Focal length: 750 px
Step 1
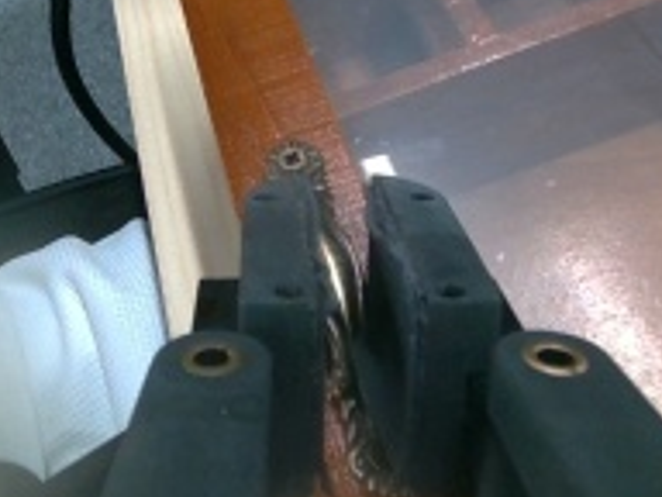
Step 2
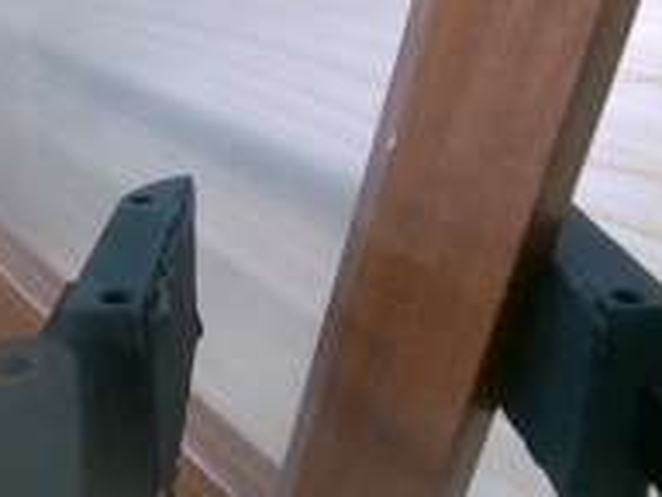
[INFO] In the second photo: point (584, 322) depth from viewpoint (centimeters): 7.4
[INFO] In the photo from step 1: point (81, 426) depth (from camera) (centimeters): 28.7
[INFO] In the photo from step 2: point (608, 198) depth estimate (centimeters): 19.6
